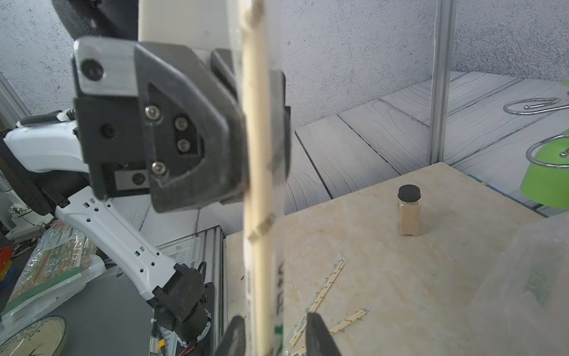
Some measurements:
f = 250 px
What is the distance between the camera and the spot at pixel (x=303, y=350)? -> 41.2 cm
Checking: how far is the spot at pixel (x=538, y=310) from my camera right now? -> 20.7 cm
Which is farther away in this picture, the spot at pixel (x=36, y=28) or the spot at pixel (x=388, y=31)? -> the spot at pixel (x=388, y=31)
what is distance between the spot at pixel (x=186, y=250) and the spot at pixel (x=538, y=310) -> 67.0 cm
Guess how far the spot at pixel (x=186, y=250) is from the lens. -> 66.7 cm
